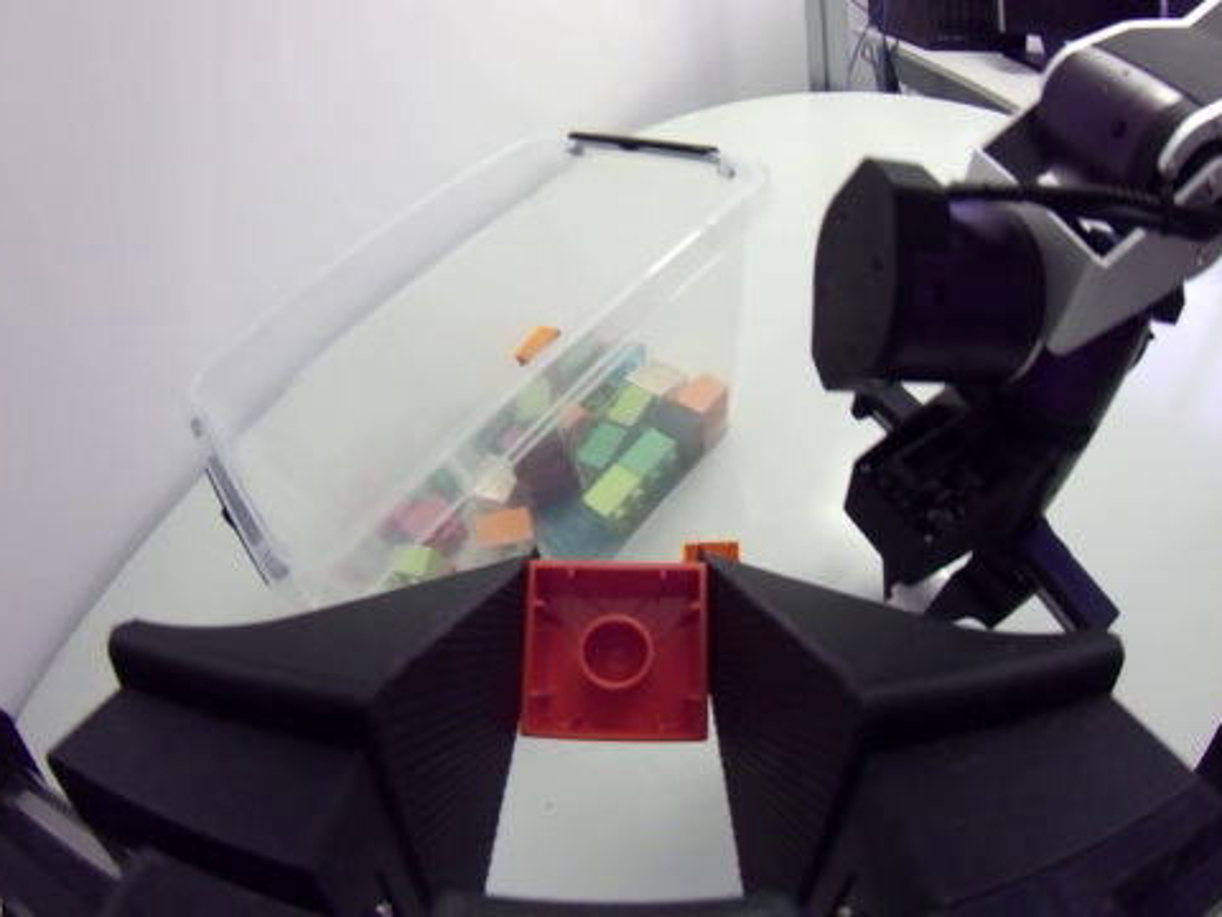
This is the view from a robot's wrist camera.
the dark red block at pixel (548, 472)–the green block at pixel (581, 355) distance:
6 cm
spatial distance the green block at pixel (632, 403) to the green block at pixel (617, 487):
5 cm
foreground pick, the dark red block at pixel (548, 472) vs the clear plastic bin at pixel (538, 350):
the dark red block
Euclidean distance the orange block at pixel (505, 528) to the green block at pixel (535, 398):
7 cm
